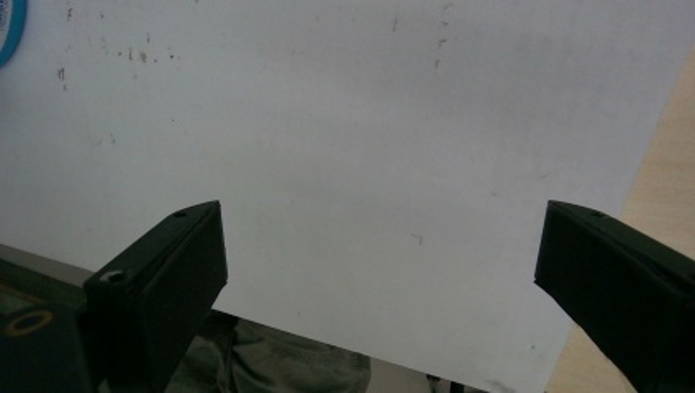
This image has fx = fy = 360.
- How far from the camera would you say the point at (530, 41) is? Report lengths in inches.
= 7.2
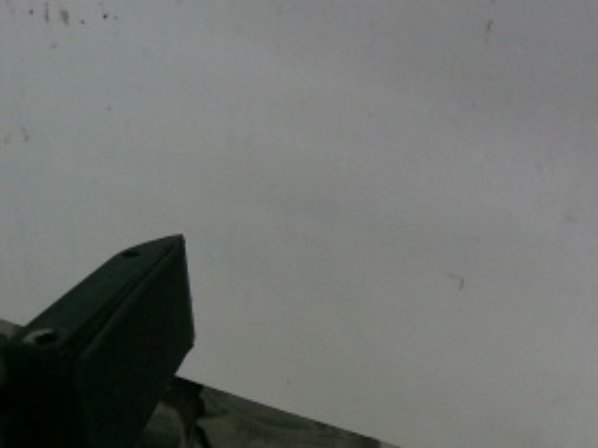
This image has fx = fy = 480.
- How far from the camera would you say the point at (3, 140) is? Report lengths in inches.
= 10.9
